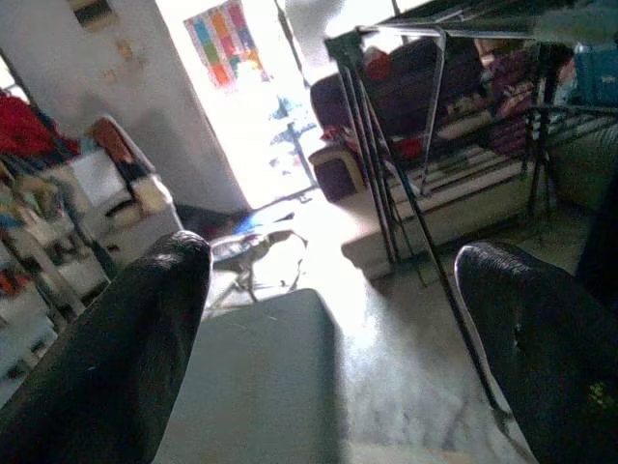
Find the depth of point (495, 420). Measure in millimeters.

876 millimeters

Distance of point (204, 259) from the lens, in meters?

0.096 meters

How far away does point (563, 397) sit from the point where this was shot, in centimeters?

6.5 centimeters

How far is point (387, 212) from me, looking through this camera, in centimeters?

134.6 centimeters

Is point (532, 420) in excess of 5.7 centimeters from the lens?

yes

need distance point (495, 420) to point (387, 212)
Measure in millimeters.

696 millimeters

